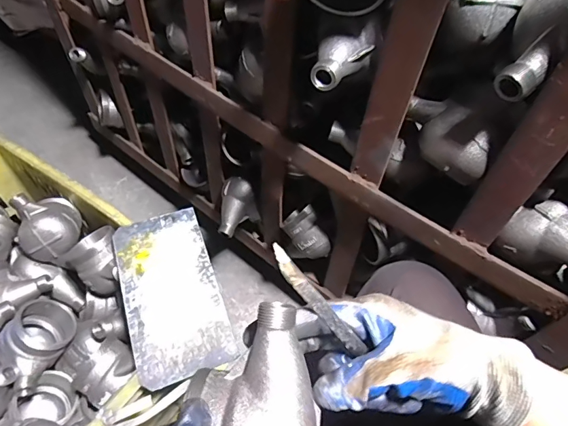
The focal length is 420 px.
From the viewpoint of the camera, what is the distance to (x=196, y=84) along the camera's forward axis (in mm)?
597

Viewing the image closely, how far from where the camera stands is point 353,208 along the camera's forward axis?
554mm

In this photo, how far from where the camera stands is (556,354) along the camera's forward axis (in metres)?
0.463

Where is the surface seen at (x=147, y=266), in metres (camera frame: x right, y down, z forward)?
(-0.187, 0.074, 0.582)

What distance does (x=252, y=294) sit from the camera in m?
0.902

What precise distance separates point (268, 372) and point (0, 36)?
1520mm

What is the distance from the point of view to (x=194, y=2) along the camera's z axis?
0.498m

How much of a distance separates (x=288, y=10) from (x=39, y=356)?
0.541 m

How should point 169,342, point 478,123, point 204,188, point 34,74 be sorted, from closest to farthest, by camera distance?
point 478,123, point 169,342, point 204,188, point 34,74

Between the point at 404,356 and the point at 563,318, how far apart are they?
265mm

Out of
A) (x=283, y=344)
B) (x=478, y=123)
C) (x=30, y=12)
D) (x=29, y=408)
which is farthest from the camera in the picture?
(x=30, y=12)

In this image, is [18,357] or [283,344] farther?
[18,357]

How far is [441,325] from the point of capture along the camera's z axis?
11.30 inches

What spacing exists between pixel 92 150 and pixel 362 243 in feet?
2.724

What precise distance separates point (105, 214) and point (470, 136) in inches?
19.91

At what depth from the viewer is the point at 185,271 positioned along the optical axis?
58.2 cm

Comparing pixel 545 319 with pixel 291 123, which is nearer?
pixel 545 319

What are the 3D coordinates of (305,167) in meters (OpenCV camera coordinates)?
(0.027, -0.058, 0.540)

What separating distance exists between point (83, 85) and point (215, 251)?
0.457 m

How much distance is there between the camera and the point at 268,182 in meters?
0.642

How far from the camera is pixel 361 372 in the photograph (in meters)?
0.269

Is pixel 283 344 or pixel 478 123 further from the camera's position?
pixel 478 123

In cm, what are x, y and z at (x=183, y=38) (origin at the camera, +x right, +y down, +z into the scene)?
(-13.4, -23.3, 56.5)
